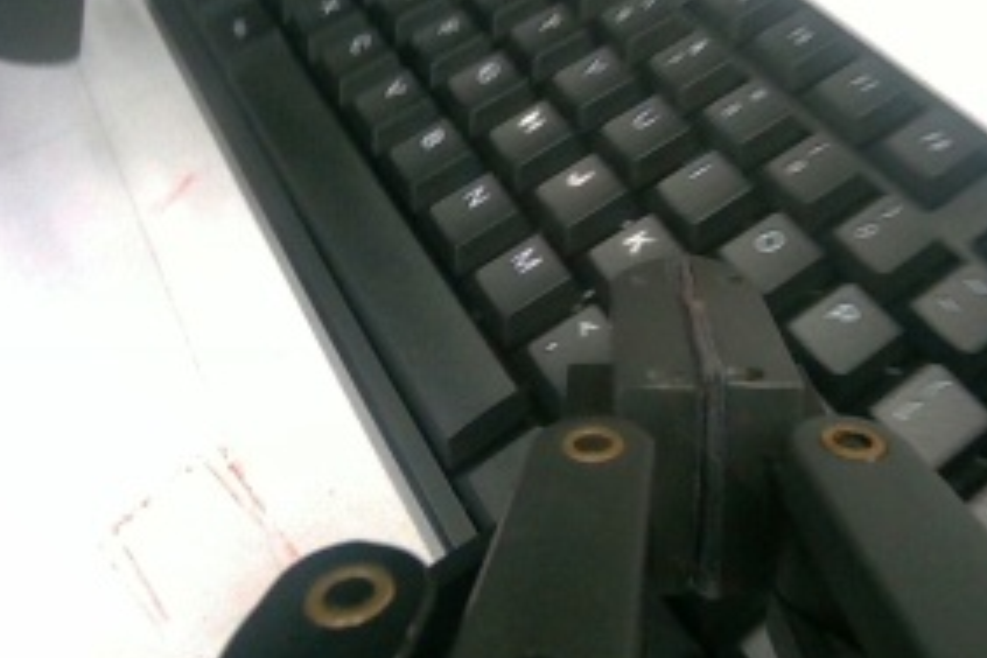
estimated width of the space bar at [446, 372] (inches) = 0.6
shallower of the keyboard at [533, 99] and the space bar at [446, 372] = space bar
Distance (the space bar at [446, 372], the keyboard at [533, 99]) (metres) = 0.065
